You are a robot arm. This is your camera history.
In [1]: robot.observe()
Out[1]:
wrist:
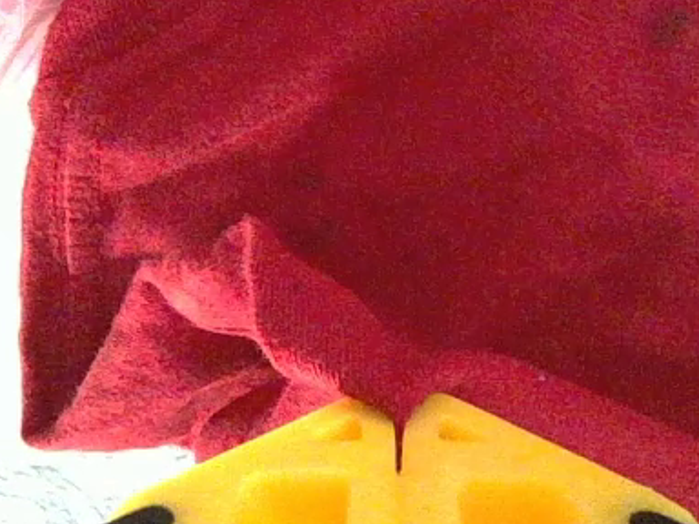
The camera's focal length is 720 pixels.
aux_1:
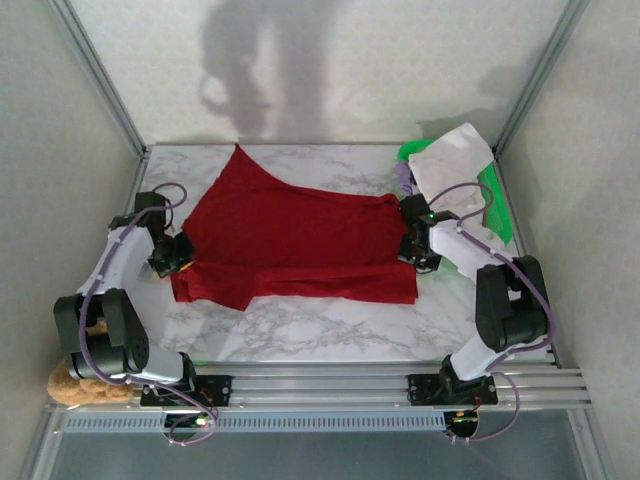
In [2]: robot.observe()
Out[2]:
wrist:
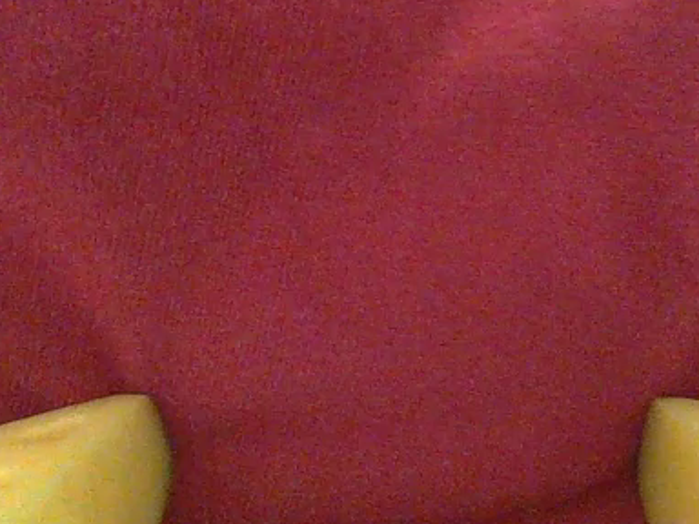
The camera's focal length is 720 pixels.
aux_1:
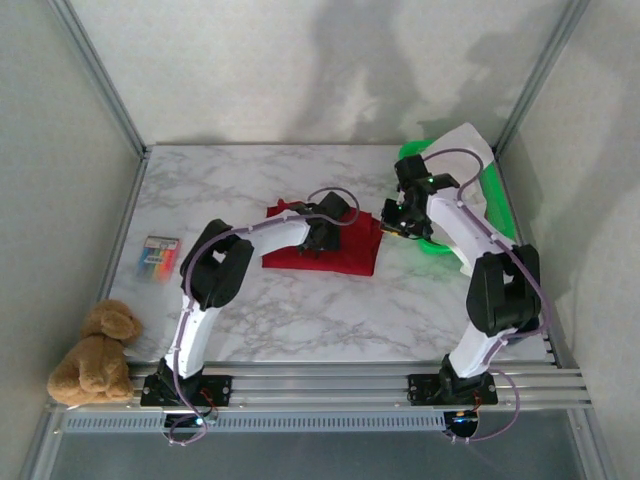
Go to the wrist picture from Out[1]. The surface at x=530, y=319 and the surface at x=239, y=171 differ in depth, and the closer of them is the surface at x=239, y=171.
